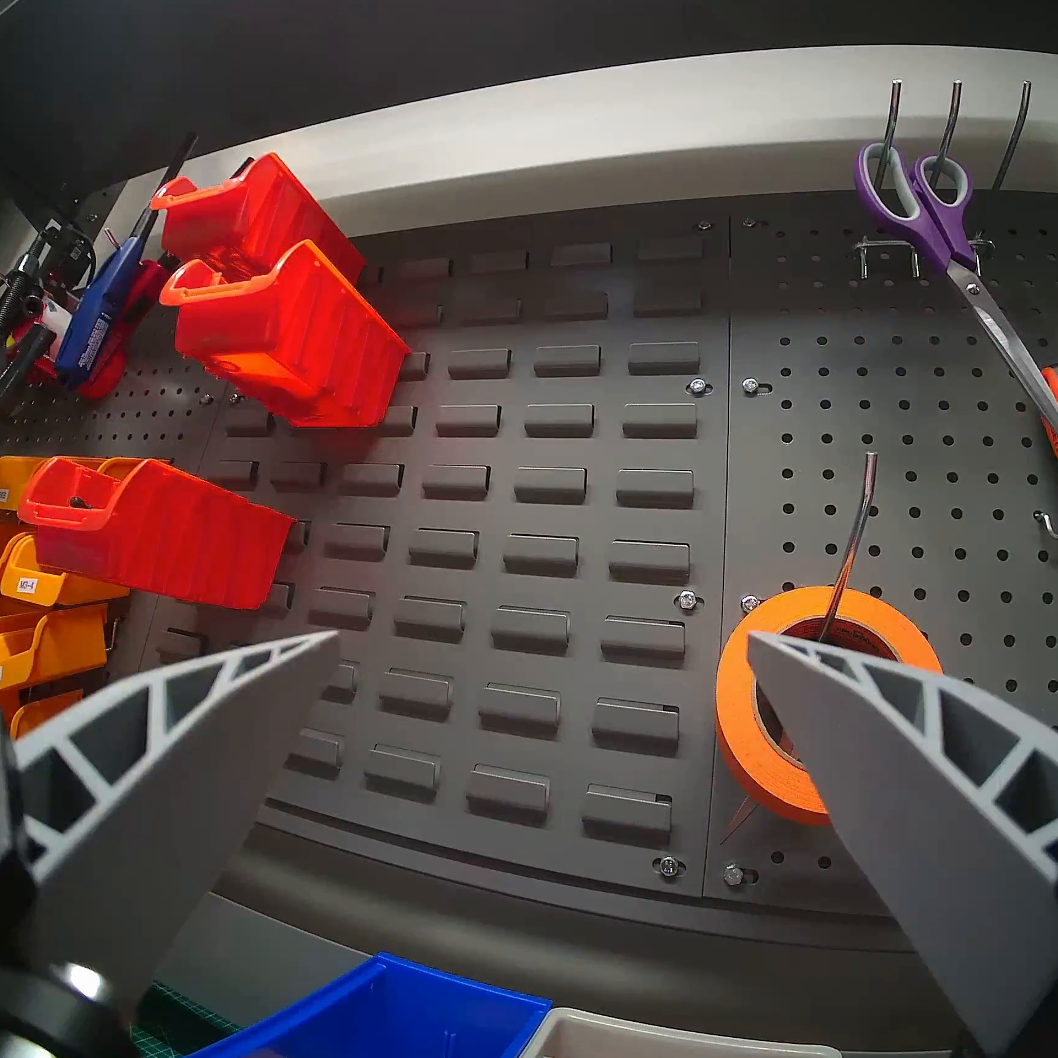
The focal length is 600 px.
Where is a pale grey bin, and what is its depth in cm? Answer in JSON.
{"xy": [579, 1049], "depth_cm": 25.9}
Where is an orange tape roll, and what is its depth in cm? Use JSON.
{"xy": [868, 626], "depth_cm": 29.6}
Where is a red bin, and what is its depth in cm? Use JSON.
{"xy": [158, 529], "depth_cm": 34.6}
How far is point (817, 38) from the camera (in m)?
0.493
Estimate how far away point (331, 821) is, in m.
0.378
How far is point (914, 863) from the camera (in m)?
0.064
